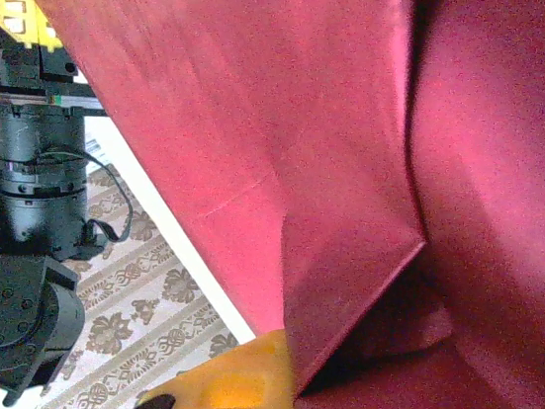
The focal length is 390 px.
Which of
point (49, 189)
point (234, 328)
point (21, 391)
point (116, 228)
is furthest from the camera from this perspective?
point (116, 228)

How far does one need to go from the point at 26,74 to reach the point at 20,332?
6.19 inches

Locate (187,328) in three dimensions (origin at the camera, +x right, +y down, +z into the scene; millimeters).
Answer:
(-142, 208, 653)

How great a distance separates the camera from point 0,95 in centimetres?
23.8

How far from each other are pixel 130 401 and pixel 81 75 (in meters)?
0.524

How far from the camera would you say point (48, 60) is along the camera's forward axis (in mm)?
243

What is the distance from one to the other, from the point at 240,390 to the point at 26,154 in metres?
0.254

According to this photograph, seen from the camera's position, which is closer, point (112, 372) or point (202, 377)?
point (202, 377)

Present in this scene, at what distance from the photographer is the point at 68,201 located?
28.0 cm

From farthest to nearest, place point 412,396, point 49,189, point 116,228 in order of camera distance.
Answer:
point 116,228
point 49,189
point 412,396

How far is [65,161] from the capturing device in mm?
272

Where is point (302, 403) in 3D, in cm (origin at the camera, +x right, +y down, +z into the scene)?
(0.5, 3.2, 6.1)

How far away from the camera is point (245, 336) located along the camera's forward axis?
48.5 cm

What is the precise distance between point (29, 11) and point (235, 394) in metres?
0.260

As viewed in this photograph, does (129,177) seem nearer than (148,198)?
No

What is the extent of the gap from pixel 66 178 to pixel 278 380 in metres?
0.259

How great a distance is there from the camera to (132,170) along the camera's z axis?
0.524 m

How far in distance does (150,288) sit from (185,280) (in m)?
0.060

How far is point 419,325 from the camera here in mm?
69

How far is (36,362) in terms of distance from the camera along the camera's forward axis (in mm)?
241

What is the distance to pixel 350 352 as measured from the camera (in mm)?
71

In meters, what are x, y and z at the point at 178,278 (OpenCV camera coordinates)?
(-0.166, 0.130, 0.691)

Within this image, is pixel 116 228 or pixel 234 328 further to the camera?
pixel 116 228
